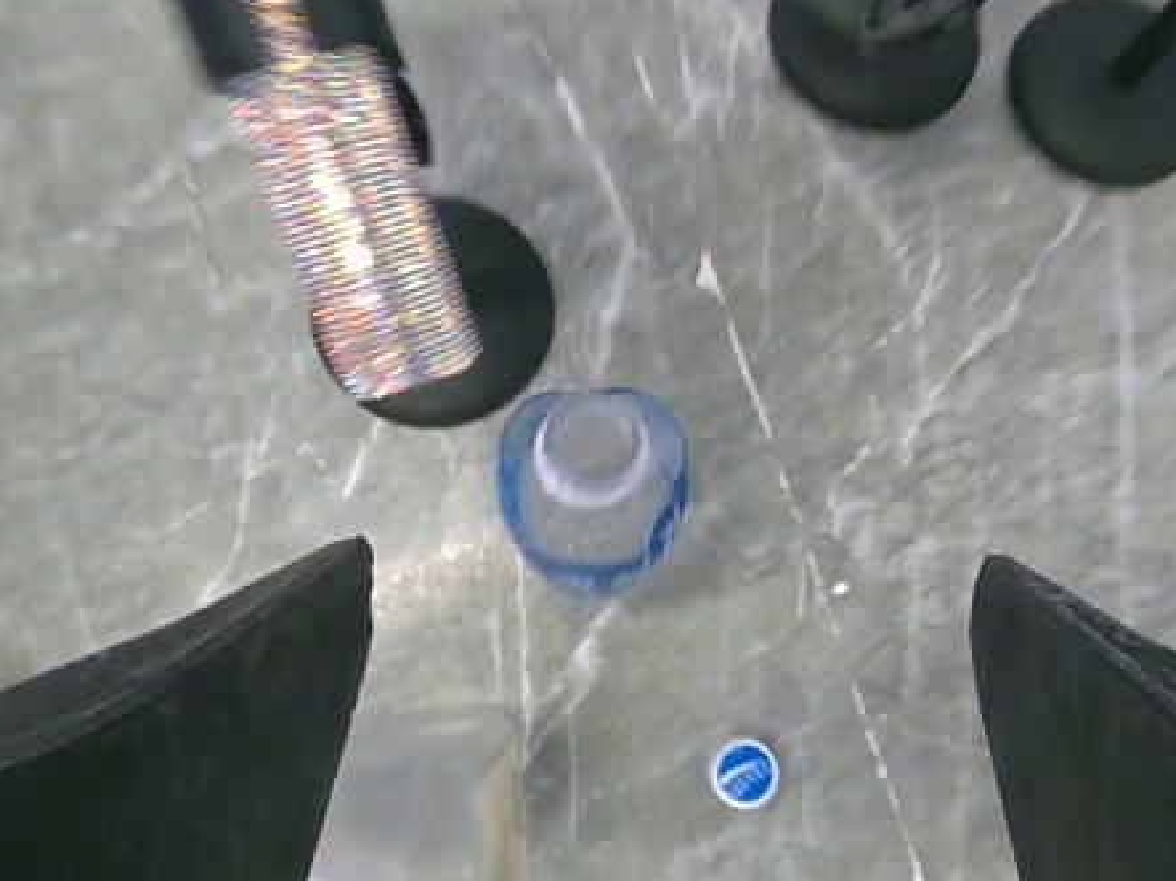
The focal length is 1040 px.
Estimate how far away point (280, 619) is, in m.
0.116
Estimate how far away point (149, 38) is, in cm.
49.8
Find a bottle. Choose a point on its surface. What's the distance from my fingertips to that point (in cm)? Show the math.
Where the fingertips would meet: pixel (671, 568), depth ≈ 14.9 cm
Bottle: pixel (590, 492), depth ≈ 28.9 cm
Forward = object depth - fingertip depth = 28.9 - 14.9 = 14.0 cm
Right of the fingertips ≈ -2.8 cm
Down from the fingertips ≈ -0.4 cm
Distance = √(forward² + right² + down²) = √(14.0² + (-2.8)² + (-0.4)²) = 14.3 cm
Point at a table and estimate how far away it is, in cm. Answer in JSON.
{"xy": [983, 386], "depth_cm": 50.9}
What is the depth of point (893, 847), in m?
0.468
